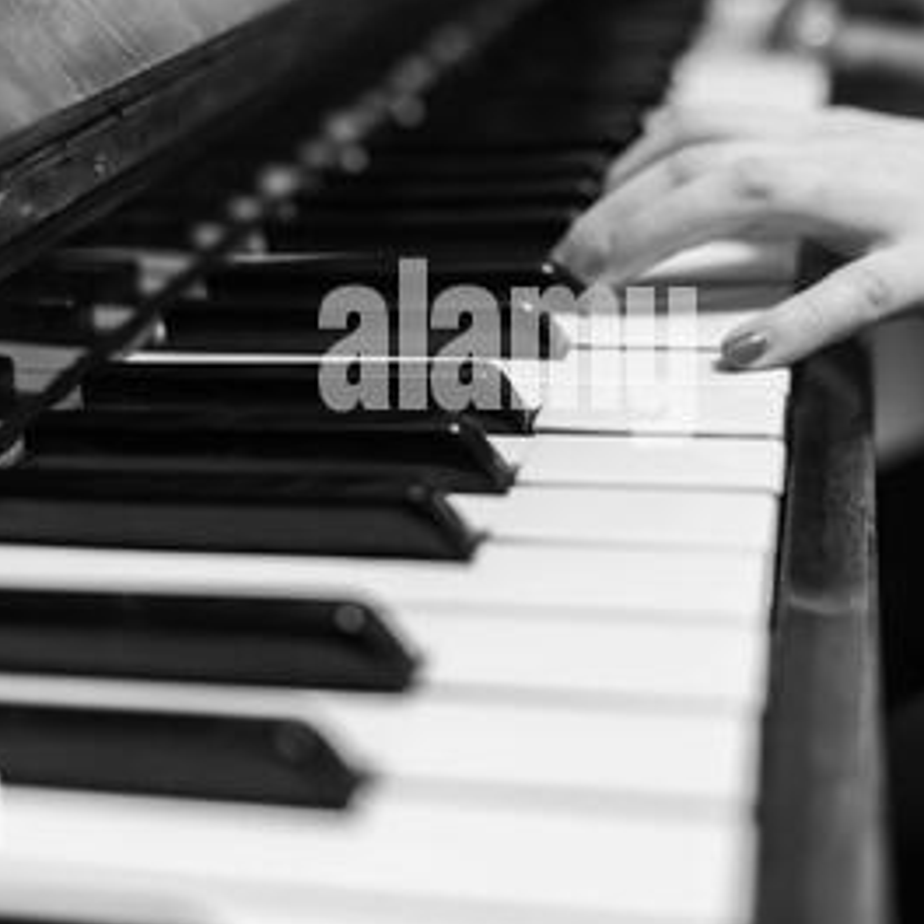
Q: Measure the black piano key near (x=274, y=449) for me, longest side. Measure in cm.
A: About 7.8 centimetres.
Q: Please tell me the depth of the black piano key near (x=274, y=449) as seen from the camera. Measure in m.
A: About 0.463 metres.
